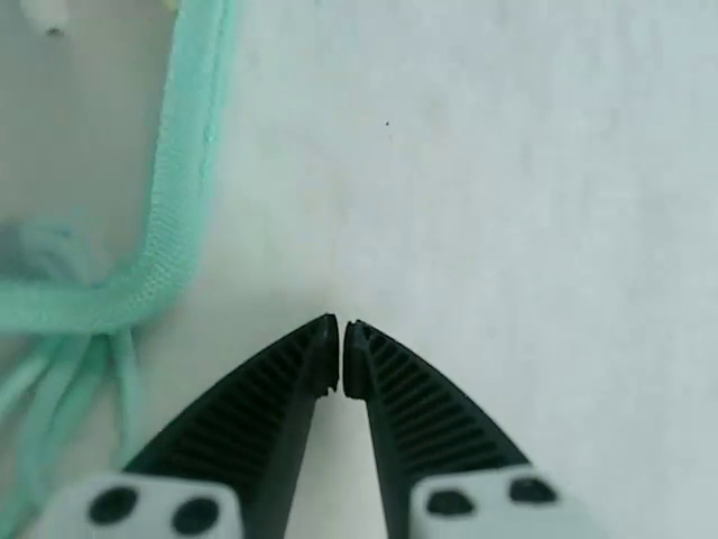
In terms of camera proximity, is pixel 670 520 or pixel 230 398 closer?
pixel 230 398

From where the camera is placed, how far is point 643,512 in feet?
0.470

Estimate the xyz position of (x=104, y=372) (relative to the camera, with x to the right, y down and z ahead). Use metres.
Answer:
(-0.078, 0.030, 0.149)

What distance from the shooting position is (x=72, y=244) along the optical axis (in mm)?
150

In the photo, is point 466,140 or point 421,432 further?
point 466,140

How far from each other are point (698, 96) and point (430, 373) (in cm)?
12.8

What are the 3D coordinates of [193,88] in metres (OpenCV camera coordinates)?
(-0.052, -0.053, 0.149)

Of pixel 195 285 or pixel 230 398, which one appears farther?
pixel 195 285

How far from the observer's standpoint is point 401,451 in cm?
8.9

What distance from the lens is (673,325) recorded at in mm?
151

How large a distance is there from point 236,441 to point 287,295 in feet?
0.214

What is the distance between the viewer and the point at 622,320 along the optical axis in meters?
0.150

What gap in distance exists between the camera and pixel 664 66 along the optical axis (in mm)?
160

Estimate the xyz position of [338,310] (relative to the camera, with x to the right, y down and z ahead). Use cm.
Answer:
(-1.0, 1.2, 15.1)

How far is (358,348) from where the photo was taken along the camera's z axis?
0.388 ft

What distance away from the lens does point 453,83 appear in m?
0.160

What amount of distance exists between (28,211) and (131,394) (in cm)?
6.4

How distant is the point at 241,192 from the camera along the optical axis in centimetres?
15.6

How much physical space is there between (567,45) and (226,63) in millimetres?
108

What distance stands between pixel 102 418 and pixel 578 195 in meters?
0.156

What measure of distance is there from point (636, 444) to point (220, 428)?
0.120m
